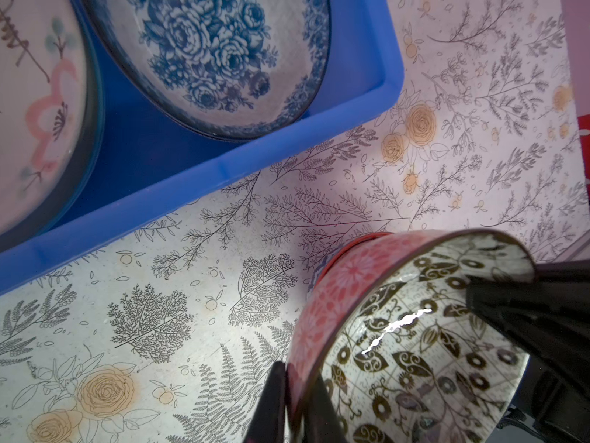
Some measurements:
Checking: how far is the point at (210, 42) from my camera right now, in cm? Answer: 15.9 cm from the camera.
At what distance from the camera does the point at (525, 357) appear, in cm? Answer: Close to 11.6 cm.
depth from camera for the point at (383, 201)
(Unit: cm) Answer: It's 25.3 cm away.
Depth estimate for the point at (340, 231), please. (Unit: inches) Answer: Roughly 9.5 in from the viewpoint.
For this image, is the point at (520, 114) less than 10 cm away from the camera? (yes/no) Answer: no
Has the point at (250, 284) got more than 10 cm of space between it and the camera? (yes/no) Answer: yes
